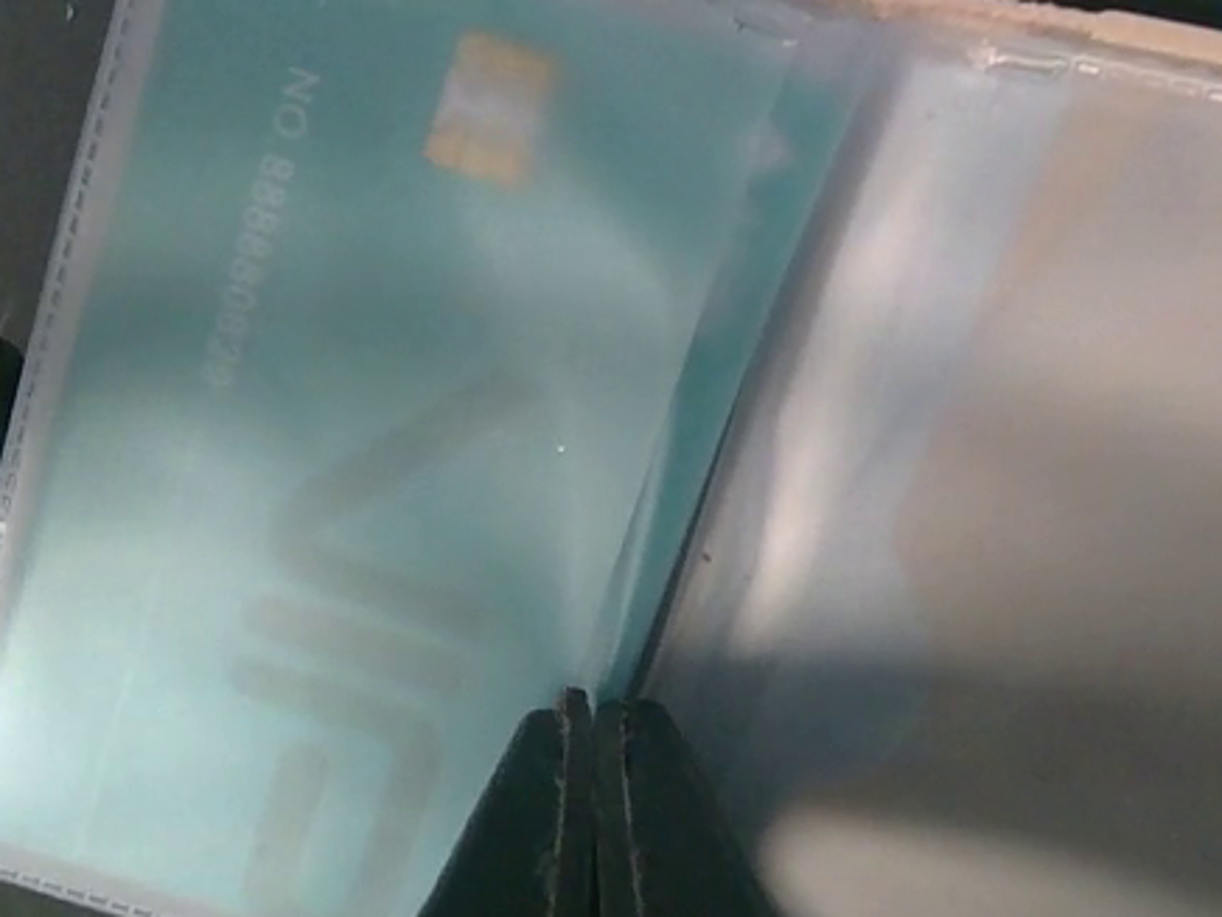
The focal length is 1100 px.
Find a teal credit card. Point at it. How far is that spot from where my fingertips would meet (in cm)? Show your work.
Where the fingertips would meet: at (595, 767), depth ≈ 9.6 cm
Teal credit card: at (441, 192), depth ≈ 8.8 cm
Forward = object depth - fingertip depth = 8.8 - 9.6 = -0.8 cm
Right of the fingertips ≈ -1.3 cm
Down from the fingertips ≈ -4.9 cm
Distance = √(forward² + right² + down²) = √((-0.8)² + (-1.3)² + (-4.9)²) = 5.1 cm
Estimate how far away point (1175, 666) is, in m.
0.072
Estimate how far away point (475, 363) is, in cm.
9.0
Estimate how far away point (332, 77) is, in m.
0.088
